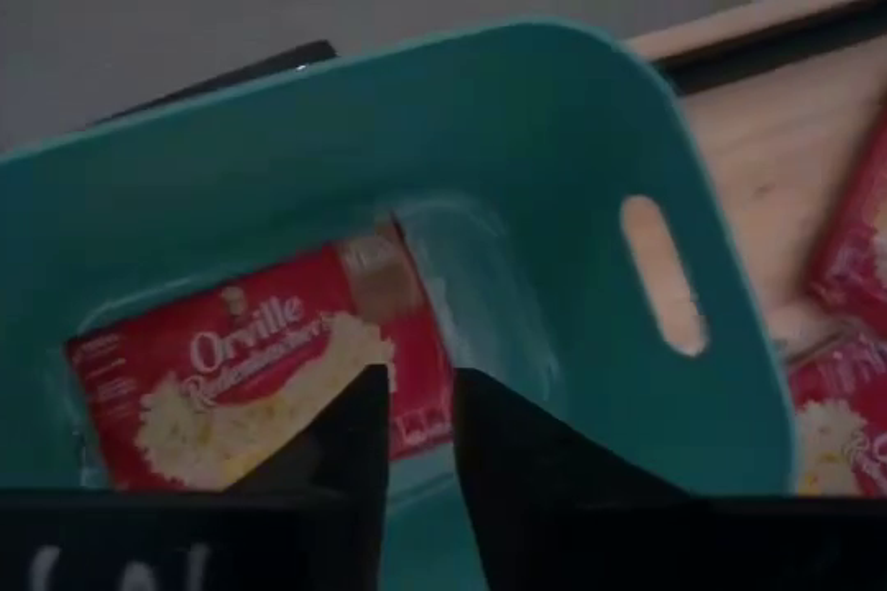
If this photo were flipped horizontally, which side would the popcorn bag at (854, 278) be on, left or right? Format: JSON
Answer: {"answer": "left"}
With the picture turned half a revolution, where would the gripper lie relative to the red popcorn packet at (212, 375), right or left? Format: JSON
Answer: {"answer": "left"}
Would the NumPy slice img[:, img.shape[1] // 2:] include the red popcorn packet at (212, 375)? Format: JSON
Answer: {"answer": "no"}
